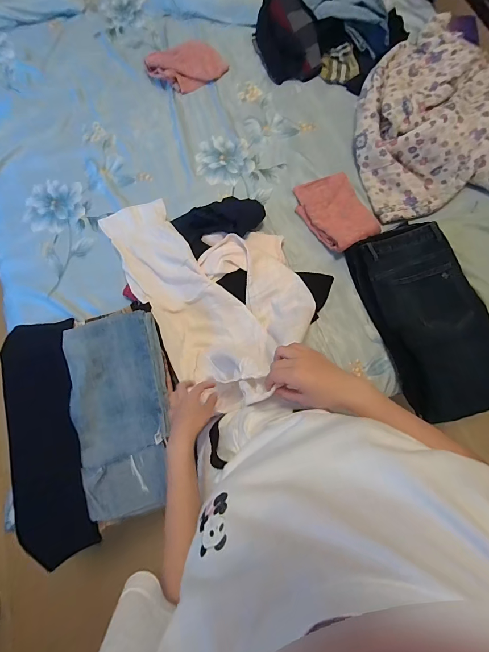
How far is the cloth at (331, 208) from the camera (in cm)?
96.6
